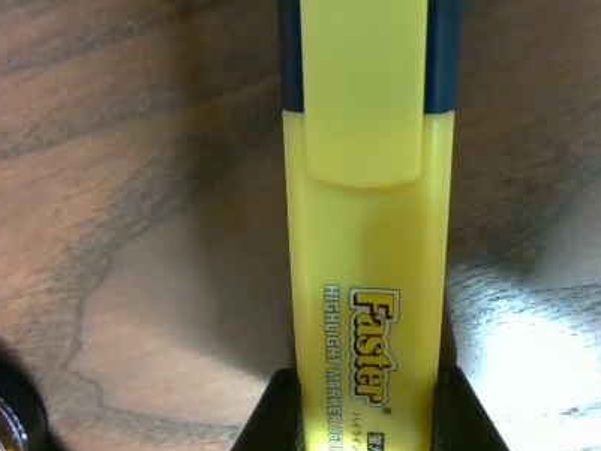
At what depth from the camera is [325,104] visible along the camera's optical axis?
65 millimetres

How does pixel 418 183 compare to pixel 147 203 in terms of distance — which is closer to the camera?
pixel 418 183

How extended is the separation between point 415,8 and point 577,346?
69mm

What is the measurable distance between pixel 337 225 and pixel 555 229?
0.039 m

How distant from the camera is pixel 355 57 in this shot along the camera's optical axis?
0.204ft

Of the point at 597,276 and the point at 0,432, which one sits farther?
the point at 0,432

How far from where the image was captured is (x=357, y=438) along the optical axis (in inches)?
3.24

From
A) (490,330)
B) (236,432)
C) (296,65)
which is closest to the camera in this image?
(296,65)

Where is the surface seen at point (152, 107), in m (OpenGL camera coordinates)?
(-0.025, 0.020, -0.087)

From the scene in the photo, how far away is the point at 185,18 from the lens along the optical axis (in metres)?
0.080

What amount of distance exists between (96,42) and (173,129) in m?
0.018

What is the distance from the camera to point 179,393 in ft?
0.361

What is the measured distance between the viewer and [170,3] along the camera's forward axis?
0.262ft

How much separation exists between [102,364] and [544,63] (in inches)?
4.16

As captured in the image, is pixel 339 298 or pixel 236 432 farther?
pixel 236 432

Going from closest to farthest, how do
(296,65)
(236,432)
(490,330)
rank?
(296,65) < (490,330) < (236,432)

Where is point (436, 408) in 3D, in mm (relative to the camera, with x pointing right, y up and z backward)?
(21, -29, -74)

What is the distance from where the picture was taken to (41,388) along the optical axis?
0.118 metres

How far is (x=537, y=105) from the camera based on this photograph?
2.87 inches

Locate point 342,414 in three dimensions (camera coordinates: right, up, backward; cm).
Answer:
(0.7, -3.2, -8.1)

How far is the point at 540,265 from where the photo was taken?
8.2cm

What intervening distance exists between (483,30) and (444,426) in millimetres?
59

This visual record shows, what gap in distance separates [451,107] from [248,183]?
39mm
